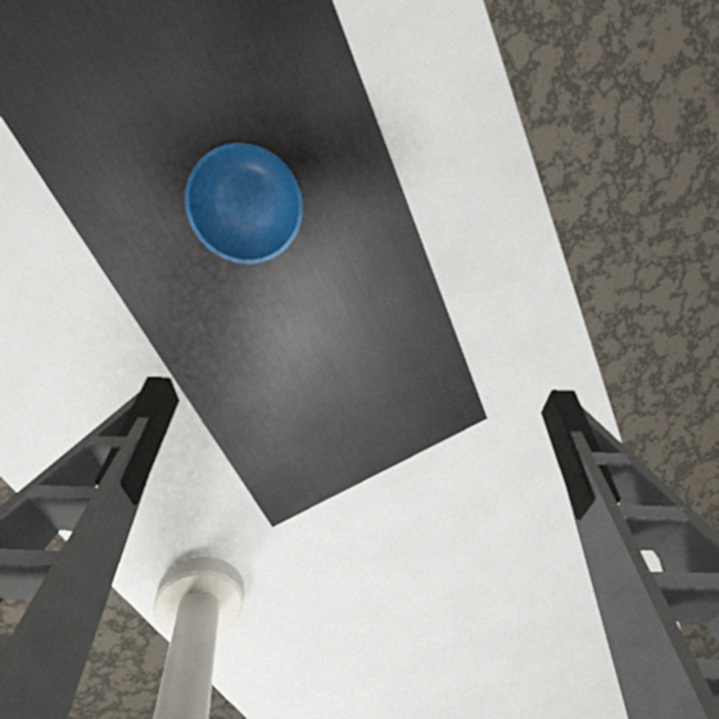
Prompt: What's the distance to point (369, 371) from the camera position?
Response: 17.7 inches

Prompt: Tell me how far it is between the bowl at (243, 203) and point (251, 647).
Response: 19.3 inches

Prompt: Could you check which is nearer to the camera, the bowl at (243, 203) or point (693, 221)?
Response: The bowl at (243, 203)

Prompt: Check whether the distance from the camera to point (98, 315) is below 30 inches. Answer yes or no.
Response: Yes

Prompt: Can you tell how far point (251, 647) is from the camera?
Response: 20.9 inches

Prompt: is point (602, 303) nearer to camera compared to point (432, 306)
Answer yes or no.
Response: No

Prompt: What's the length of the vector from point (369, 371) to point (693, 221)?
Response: 50.4 inches

